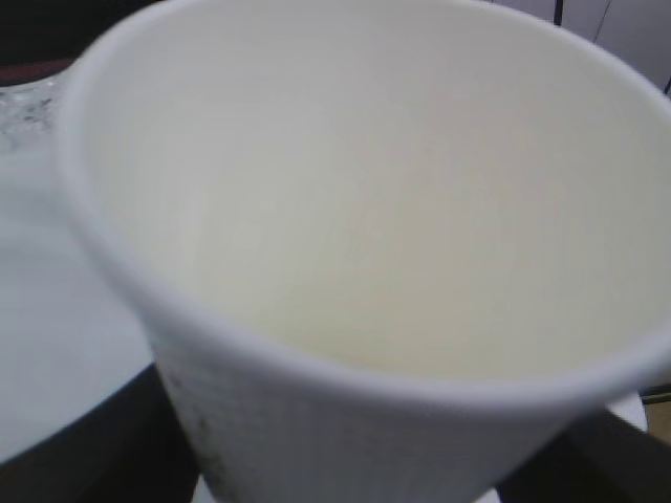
Let me know the depth of point 41,100. Answer: About 40.1 cm.
How far does point 111,369 lie from the point of view of this shot? Answer: About 22.3 cm.
Point 12,327 is how far from the camera? Answer: About 23.5 cm.
Depth of point 35,358 from the viewer? Answer: About 22.3 cm.
Need depth of point 25,342 from the camera. Answer: About 22.9 cm.
how far point 12,327 from point 57,363 Answer: About 3.2 cm.
